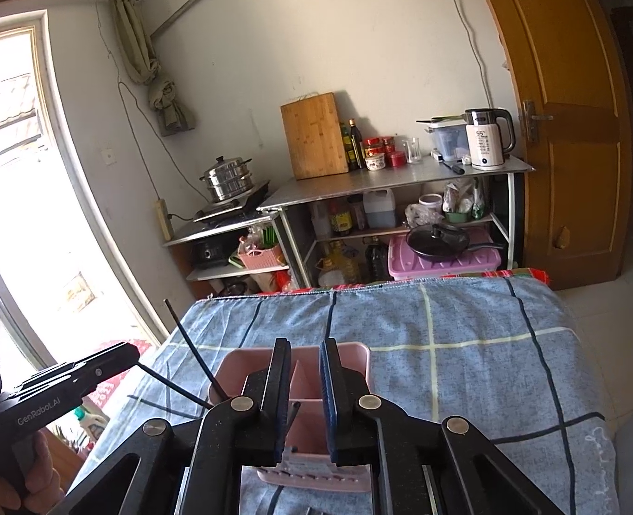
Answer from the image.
Give me the range from the camera to point (201, 84). Tell me briefly.
I'd say 141.4 cm.
At which pixel can you see the white kettle, and how far away, in cm?
(488, 139), 86.8 cm
